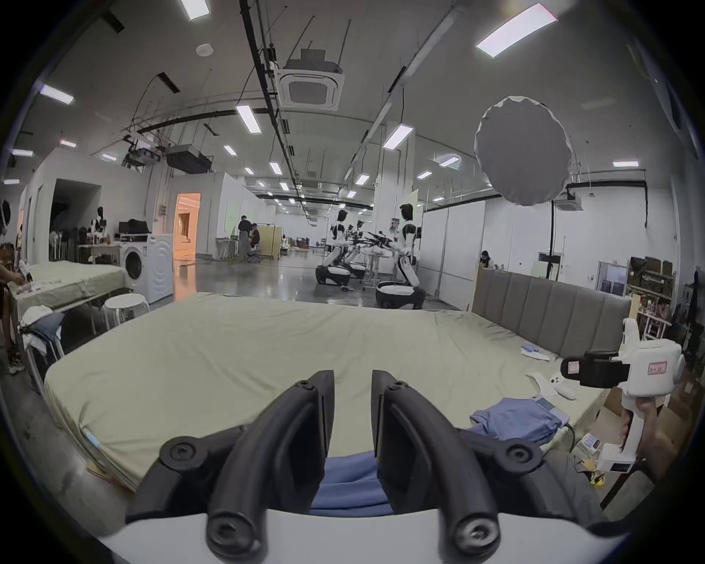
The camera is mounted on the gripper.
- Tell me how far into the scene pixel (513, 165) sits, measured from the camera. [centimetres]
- 107.0 centimetres.
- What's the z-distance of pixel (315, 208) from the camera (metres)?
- 7.734 metres.
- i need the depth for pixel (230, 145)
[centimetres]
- 600.3 centimetres.
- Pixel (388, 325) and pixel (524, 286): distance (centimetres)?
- 85.1 centimetres.
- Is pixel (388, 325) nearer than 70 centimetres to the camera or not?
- No.
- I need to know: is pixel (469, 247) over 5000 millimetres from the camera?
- No.
